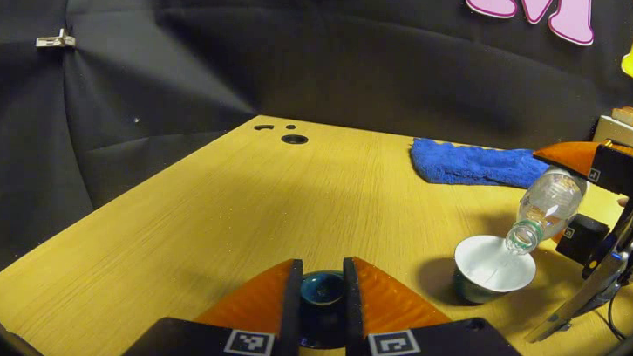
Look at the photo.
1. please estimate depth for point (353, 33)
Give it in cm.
approximately 48 cm
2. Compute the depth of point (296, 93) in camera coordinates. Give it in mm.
approximately 604 mm
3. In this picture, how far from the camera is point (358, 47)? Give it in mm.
approximately 495 mm
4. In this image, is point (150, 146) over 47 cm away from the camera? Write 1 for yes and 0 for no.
1
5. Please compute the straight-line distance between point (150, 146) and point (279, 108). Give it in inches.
approximately 14 in
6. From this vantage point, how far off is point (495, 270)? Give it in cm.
approximately 19 cm
